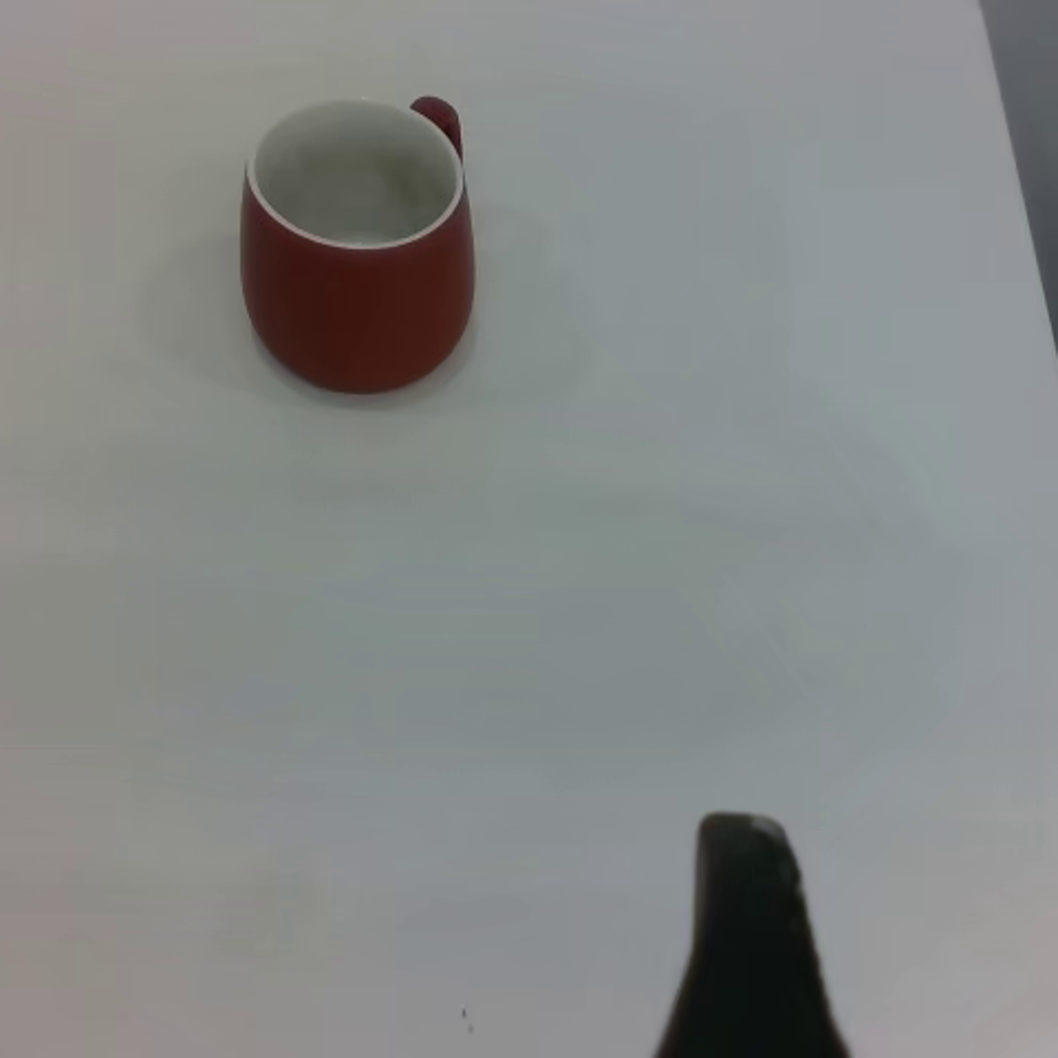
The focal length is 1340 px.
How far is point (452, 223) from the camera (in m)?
0.506
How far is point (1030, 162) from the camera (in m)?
0.856
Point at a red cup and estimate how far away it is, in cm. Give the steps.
Position in the image: (358, 256)
Edges: (350, 101), (363, 394)
Span in pixels = sqrt((363 - 350)^2 + (394 - 101)^2) = 293 px
Physical span: about 11.6 cm
Distance from the camera = focal length * physical span / span in pixels = 1340 * 11.6 / 293 = 53.1 cm
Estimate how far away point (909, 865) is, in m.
0.474
